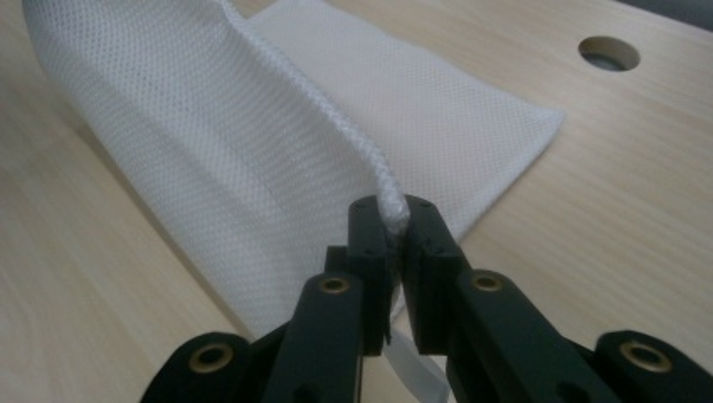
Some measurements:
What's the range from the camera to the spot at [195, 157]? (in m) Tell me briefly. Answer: Somewhere near 0.207 m.
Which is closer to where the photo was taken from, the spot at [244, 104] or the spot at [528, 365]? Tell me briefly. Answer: That's the spot at [528, 365].
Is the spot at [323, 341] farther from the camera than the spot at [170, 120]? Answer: No.
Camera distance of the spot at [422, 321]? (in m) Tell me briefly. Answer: The spot at [422, 321] sits about 0.081 m away.
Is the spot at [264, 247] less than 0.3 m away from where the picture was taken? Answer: Yes.
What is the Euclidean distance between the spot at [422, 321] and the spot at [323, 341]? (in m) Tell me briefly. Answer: 0.031 m or so.
